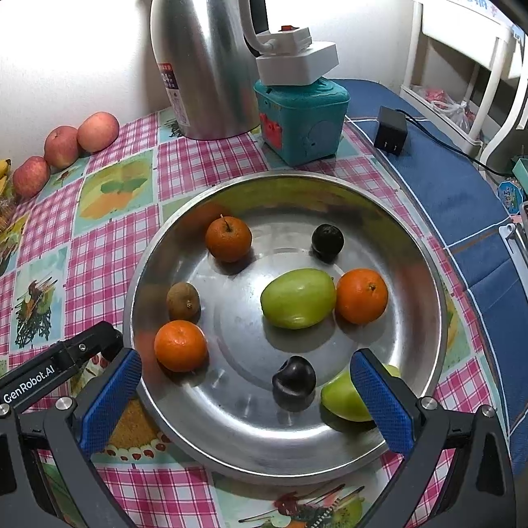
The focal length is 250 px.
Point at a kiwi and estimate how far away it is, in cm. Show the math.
Location: (183, 301)
Edges: (166, 299), (200, 303)
Apparent span = √((200 − 166)² + (303 − 299)²) = 34 px
True span ≈ 2.6 cm
Depth = focal length × true span ÷ apparent span = 250 × 2.6 ÷ 34 = 19.1 cm
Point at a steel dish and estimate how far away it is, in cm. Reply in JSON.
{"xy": [424, 260], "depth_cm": 15.5}
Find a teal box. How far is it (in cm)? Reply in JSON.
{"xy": [302, 118], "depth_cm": 19.0}
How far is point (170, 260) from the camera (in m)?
0.197
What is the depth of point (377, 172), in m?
0.238
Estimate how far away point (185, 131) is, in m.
0.293
